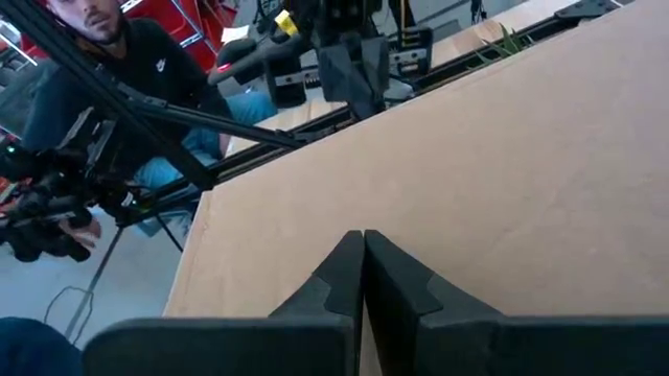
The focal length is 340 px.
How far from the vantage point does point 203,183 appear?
631 mm

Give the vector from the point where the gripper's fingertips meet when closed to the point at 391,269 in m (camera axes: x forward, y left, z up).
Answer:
(-0.033, -0.002, 0.000)

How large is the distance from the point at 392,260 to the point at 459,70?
0.506m

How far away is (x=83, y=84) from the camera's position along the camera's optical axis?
477 mm

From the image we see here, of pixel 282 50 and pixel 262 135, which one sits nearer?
pixel 282 50

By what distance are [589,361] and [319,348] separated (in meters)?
0.028

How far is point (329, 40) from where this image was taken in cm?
31.8

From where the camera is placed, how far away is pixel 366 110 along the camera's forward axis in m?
0.300

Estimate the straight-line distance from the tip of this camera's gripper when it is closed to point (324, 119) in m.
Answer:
0.501

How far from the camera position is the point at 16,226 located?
51.9 cm

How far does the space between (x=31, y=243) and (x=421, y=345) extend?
68.7 centimetres

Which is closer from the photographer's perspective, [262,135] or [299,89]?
[299,89]

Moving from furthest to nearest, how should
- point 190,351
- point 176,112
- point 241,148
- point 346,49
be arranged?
1. point 241,148
2. point 176,112
3. point 346,49
4. point 190,351

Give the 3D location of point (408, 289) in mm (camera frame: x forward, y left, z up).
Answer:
(67, -15, -20)

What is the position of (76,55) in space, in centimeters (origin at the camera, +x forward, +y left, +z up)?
(46.0, 35.3, 18.4)

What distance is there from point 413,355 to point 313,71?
331mm

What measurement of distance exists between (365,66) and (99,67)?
413 millimetres

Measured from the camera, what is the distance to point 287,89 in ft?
1.184

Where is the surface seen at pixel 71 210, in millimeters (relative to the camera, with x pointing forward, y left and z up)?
(559, 437, -35)

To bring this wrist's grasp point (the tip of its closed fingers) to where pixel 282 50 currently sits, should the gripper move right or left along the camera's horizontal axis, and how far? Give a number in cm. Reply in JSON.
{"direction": "left", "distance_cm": 6.3}

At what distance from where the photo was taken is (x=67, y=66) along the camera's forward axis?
0.459m

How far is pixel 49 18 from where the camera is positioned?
1.450ft

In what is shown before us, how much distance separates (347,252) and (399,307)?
0.071 feet

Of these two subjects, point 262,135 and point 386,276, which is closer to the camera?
point 386,276

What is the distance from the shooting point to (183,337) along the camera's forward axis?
34 mm

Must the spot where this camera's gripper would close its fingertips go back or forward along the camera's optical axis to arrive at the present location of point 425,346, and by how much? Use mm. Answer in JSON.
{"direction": "back", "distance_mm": 54}

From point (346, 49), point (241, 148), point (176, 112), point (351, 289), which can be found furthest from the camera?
point (241, 148)
